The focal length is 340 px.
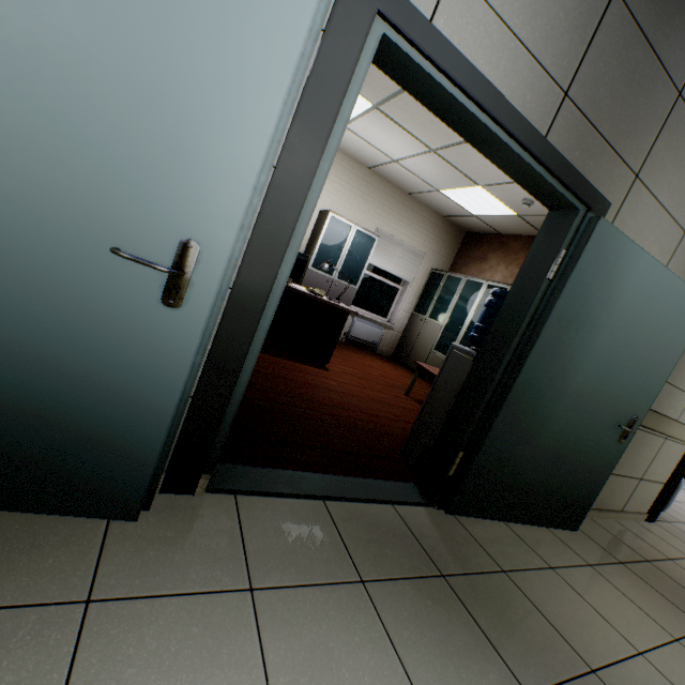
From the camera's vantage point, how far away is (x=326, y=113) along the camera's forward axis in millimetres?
1284

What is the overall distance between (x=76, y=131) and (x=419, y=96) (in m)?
1.38

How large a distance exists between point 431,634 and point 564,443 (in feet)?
5.49

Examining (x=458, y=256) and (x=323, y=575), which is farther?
(x=458, y=256)

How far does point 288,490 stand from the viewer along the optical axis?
1825 mm

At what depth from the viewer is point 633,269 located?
2139mm

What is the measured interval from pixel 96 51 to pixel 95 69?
0.13 feet

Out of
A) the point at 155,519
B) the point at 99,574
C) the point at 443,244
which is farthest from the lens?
the point at 443,244

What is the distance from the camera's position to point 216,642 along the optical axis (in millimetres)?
1043

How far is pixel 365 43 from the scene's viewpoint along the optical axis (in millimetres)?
1261

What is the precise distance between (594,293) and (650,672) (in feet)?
6.40

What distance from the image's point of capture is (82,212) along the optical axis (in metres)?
0.97

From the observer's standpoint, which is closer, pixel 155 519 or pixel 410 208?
pixel 155 519

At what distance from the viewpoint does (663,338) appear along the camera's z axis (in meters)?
2.44

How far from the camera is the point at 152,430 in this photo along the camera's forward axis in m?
1.21

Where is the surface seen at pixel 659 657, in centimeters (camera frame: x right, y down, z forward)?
(167, 165, 180)

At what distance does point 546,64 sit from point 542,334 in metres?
1.35

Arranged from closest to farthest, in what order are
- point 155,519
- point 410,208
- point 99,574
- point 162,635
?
point 162,635 → point 99,574 → point 155,519 → point 410,208

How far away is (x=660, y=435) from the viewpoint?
3408 millimetres

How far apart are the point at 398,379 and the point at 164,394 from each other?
16.7ft

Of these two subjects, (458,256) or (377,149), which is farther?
(458,256)

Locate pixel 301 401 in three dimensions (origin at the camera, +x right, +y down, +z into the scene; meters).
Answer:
(-0.38, 0.55, 3.17)

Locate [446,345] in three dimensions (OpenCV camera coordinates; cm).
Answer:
(200, 5, 657)
